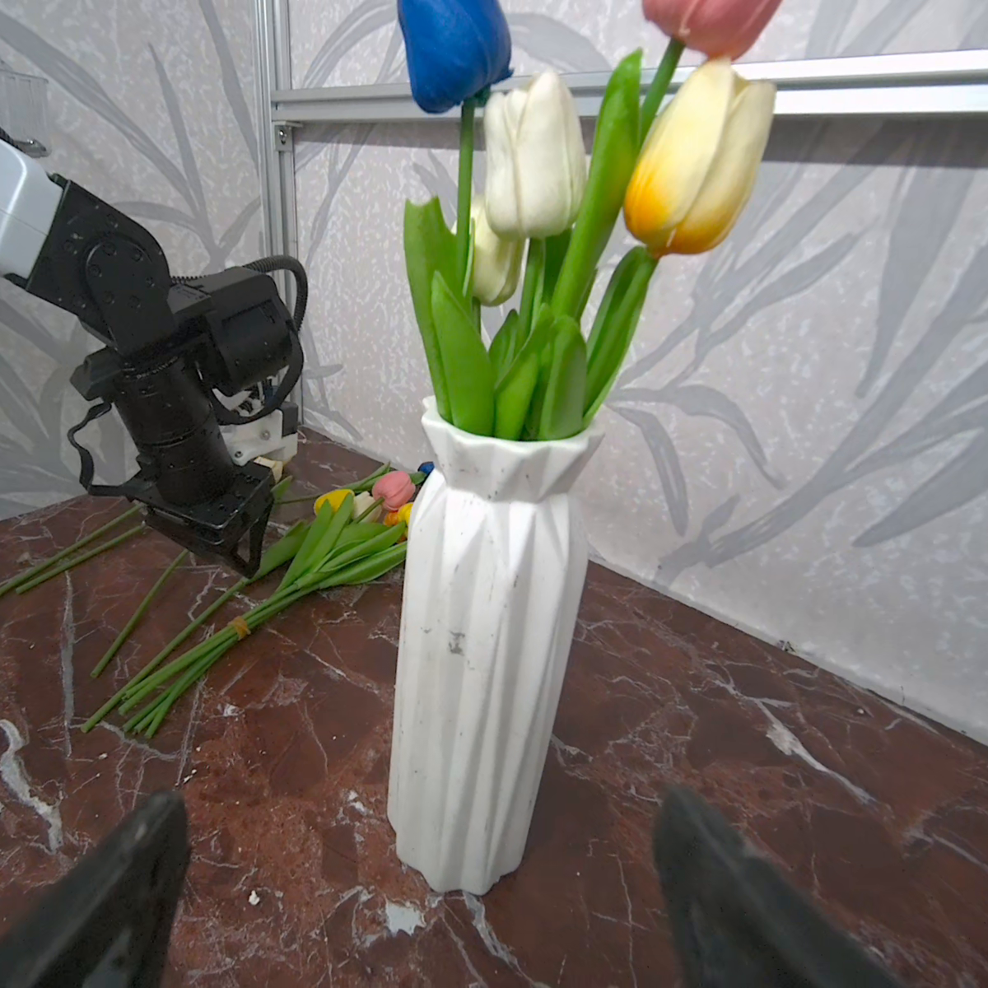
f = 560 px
Reading the image from right to left, which do you come to first, the yellow tulip seen at (695, 173) or the white tulip seen at (536, 159)?
The yellow tulip.
To give the white tulip seen at (536, 159) more sideways clearance from the yellow tulip seen at (695, 173), which way should the white tulip seen at (536, 159) be slid in the image, left or right?
Left.
If you cropped rows off the top of the photo one at a time, which of the white ribbed vase or the white tulip seen at (536, 159) would disappear first?
The white tulip.
Suppose the wrist-camera picture is spun 180 degrees. Of the white tulip seen at (536, 159) or the white ribbed vase, which ends up closer to the image's bottom?
The white tulip.
